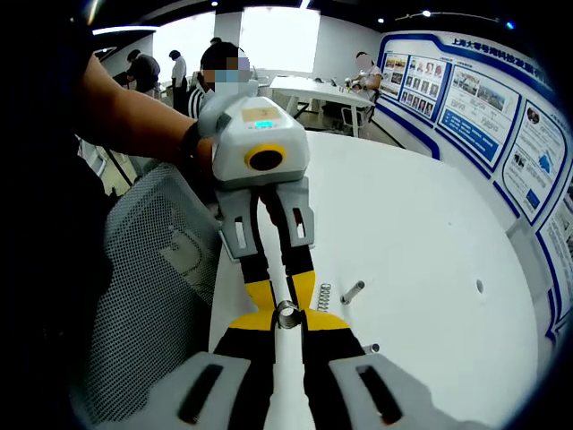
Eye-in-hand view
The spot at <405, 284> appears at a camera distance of 280 mm.
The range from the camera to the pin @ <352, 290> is 228 mm.
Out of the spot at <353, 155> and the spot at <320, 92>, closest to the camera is the spot at <353, 155>.
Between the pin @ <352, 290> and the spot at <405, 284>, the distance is 136 mm.
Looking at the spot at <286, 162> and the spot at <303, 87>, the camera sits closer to the spot at <286, 162>.
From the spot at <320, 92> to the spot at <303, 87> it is 305 mm.
